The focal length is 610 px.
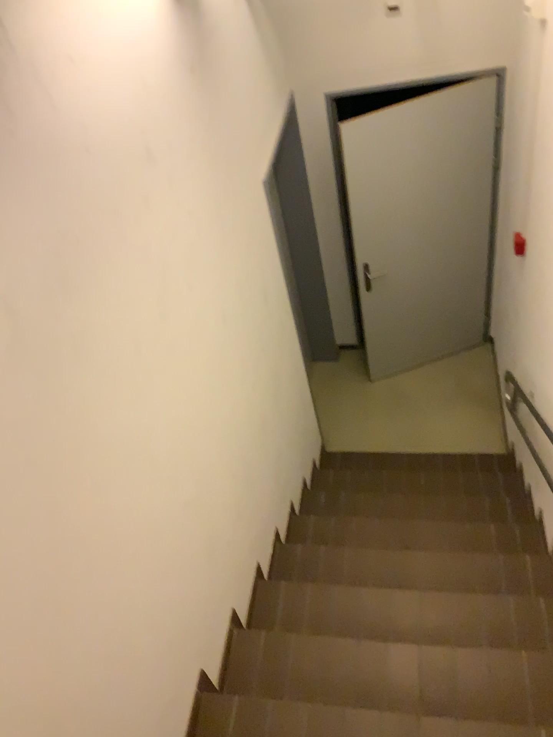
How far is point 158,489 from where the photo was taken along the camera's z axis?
1585 millimetres

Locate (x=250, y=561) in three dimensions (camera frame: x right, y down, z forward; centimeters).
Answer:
(-10, 78, 238)

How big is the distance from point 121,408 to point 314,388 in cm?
332

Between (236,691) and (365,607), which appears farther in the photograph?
(365,607)

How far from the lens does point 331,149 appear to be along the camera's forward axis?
3.76 m

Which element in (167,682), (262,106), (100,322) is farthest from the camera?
(262,106)

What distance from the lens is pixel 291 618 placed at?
7.66 ft

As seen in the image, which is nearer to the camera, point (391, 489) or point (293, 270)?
point (391, 489)

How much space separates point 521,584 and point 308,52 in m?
2.88

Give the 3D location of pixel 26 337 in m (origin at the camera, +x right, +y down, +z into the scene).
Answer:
(-0.45, -0.04, 1.10)

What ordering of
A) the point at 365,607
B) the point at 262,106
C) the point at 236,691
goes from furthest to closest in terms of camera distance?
the point at 262,106 > the point at 365,607 > the point at 236,691

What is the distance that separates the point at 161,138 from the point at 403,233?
2.41 meters

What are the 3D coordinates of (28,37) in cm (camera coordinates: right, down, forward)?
(-45, -59, 112)

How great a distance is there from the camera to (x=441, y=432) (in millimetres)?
4219

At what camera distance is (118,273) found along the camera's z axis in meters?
1.43

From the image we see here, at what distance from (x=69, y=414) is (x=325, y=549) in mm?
1904

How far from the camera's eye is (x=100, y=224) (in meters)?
1.36

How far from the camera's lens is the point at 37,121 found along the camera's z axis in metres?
1.13

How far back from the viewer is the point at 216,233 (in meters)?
2.10

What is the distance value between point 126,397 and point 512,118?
9.04ft

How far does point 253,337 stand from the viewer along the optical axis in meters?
2.47

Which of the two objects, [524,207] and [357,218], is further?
[357,218]

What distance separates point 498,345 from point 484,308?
331 millimetres
